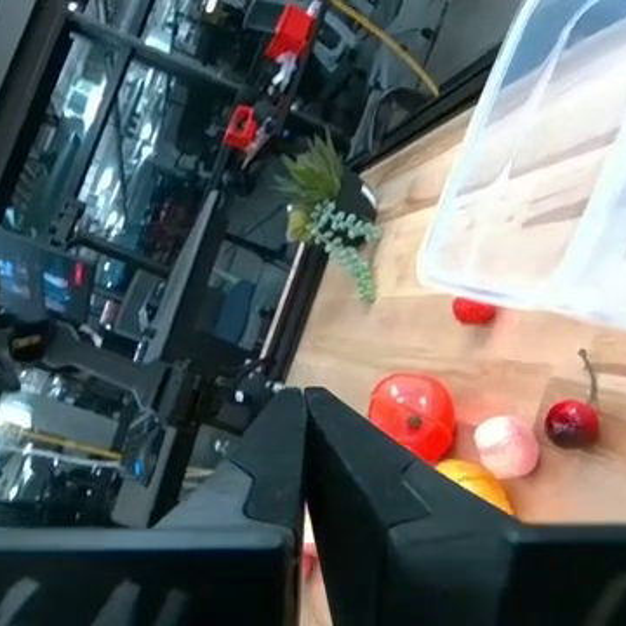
<question>lateral/vertical alignment correction for the cherry at [574, 416]</question>
<answer>13.8 cm to the right, 8.1 cm down</answer>
<question>How much more forward travel do the fingers need to be level with the cherry at [574, 416]?</question>
<answer>13.3 cm</answer>
<question>How far apart are the fingertips and the red toy vegetable at [465, 313]?</question>
<answer>30.0 cm</answer>
